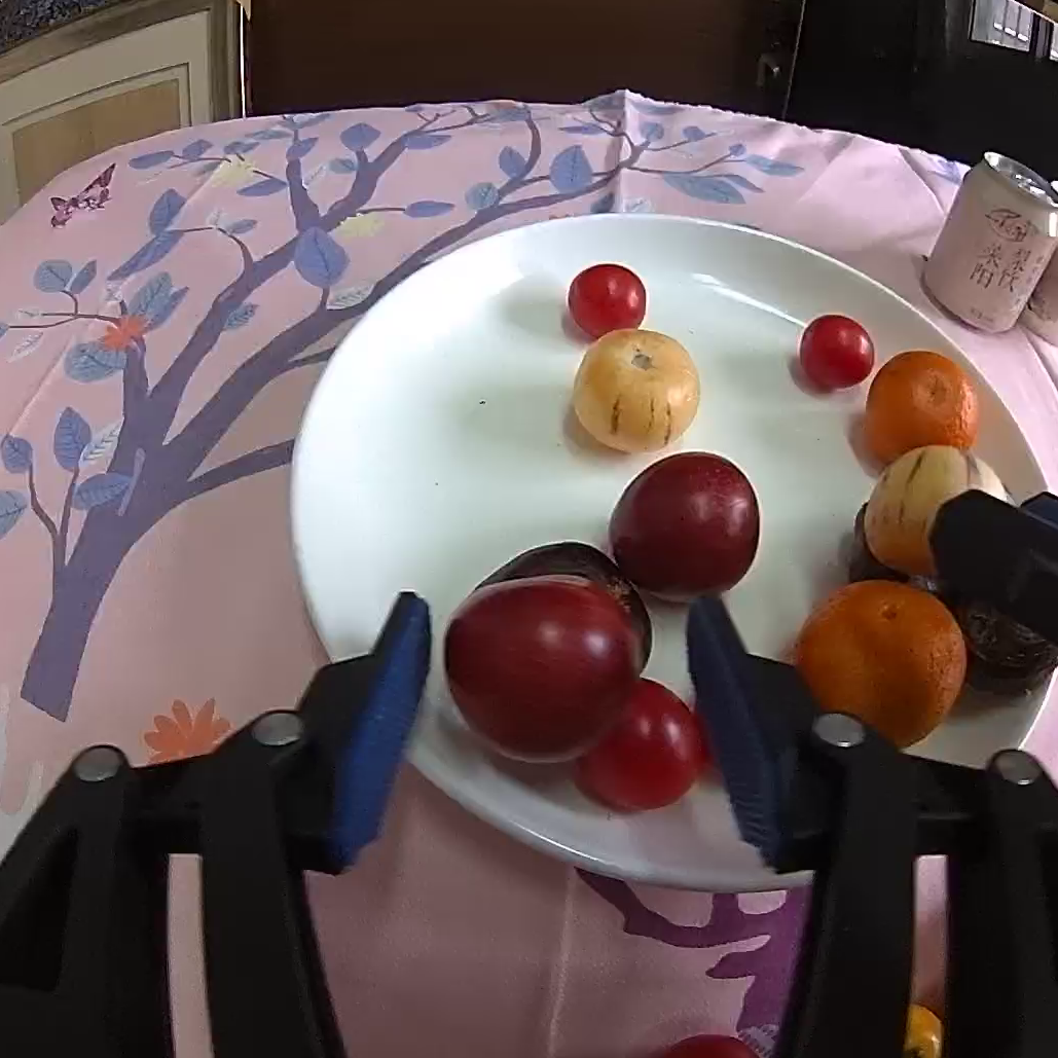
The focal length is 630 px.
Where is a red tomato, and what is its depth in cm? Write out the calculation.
Pixel: (608, 297)
Edges: (570, 309), (644, 288)
Apparent size = √((644 − 570)² + (309 − 288)²) = 77 px
Real size ≈ 3.0 cm
Distance from the camera = focal length × real size ÷ apparent size = 630 × 3.0 ÷ 77 = 24.5 cm
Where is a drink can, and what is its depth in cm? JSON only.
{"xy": [1002, 228], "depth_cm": 25.0}
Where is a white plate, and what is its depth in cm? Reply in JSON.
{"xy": [442, 455], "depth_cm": 20.7}
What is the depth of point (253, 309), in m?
0.257
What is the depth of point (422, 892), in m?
0.127
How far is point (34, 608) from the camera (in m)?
0.159
